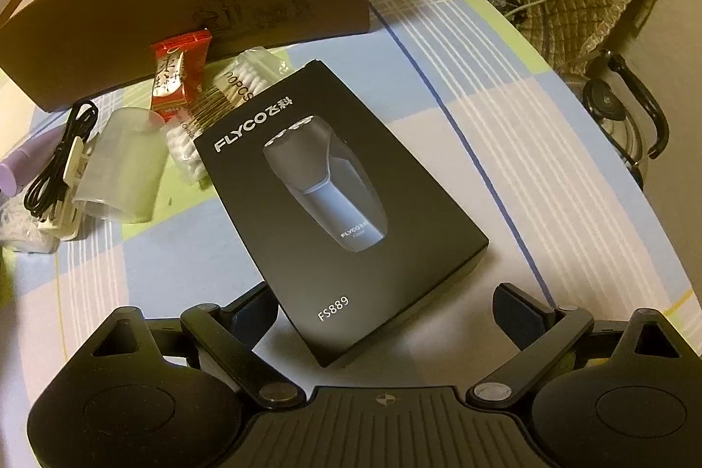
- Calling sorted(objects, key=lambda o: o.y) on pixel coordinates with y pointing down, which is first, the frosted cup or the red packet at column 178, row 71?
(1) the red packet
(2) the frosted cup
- 1
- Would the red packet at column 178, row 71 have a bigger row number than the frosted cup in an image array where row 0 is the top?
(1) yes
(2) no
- 2
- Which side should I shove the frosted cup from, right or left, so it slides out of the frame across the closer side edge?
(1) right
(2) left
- 1
